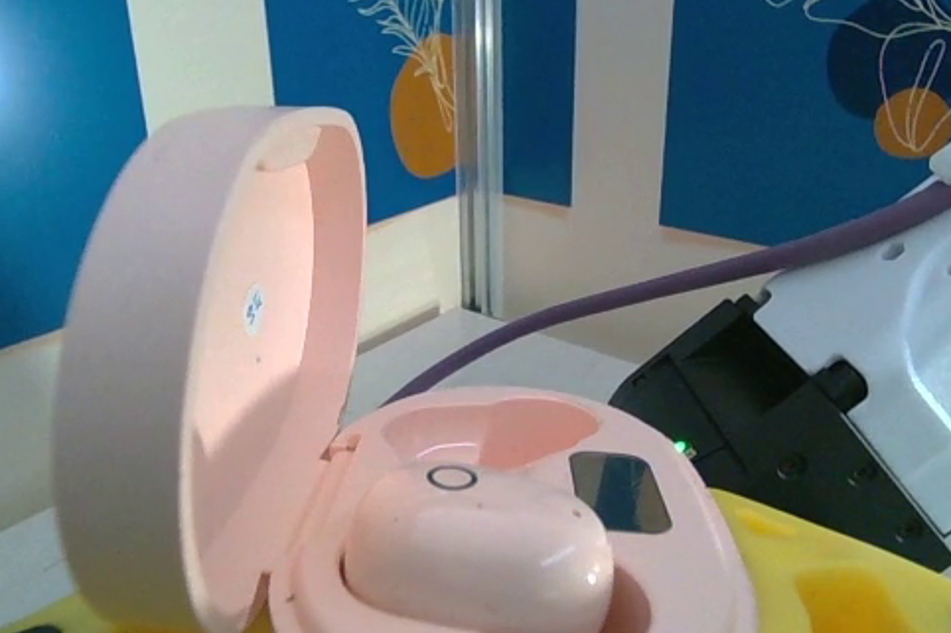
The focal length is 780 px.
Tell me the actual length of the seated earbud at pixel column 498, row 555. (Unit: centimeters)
2.1 centimeters

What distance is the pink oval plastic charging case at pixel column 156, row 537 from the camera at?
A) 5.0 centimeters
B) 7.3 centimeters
A

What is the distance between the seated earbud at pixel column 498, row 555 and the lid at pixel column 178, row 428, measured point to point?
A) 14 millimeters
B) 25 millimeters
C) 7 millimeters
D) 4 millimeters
B

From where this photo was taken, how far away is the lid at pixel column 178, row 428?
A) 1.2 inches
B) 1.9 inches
B

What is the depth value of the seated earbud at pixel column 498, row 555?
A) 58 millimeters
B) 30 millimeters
A

